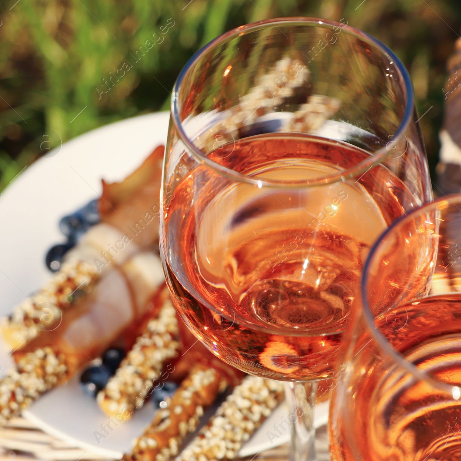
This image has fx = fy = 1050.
Determine whether the sesame breadstick seen at (94, 252) is wider than 3 centimeters. -> No.
Determine whether the rose wine seen at (275, 252) is wider than 17 centimeters. -> No.
Could you tell me how long the glass rim seen at (305, 182) is in the real world? -> 6.5 centimeters.
